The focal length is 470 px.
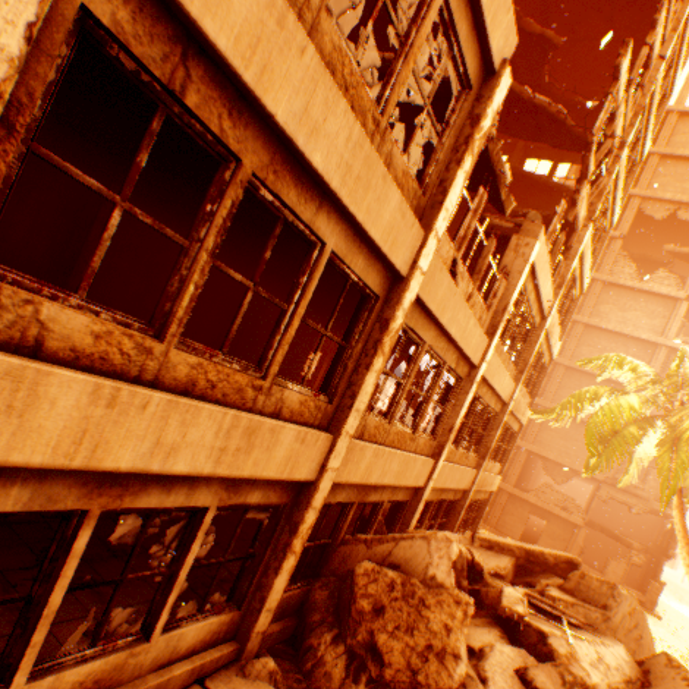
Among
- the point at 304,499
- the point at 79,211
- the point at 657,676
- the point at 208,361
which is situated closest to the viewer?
the point at 208,361

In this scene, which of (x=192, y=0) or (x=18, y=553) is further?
(x=18, y=553)

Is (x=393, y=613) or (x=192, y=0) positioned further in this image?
(x=393, y=613)

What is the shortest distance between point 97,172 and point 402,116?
6088 millimetres

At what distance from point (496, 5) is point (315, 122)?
11.7ft

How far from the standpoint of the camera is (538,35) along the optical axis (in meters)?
17.2

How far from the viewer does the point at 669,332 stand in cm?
2942

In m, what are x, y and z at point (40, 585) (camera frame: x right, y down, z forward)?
(-2.40, 1.91, 3.52)

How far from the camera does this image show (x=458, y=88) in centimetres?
694

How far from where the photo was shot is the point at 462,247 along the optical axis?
26.4 ft

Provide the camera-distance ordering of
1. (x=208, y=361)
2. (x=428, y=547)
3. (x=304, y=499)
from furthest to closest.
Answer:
(x=428, y=547) → (x=304, y=499) → (x=208, y=361)

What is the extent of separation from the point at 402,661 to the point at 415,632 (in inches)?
16.5

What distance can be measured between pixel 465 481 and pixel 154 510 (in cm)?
1132

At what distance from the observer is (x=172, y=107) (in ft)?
11.0

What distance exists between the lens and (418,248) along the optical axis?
6.49 m

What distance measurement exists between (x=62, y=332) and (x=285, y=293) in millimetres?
11741

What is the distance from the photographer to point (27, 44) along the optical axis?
94.8 inches

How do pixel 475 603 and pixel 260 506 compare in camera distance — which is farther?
pixel 475 603

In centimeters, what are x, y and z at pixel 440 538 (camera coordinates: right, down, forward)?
(150, 305, 701)

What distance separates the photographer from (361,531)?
356 inches

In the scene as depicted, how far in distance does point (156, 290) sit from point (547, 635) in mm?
11434

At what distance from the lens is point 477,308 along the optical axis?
975 cm

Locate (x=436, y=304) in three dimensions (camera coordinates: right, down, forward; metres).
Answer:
(1.47, -0.60, 7.60)
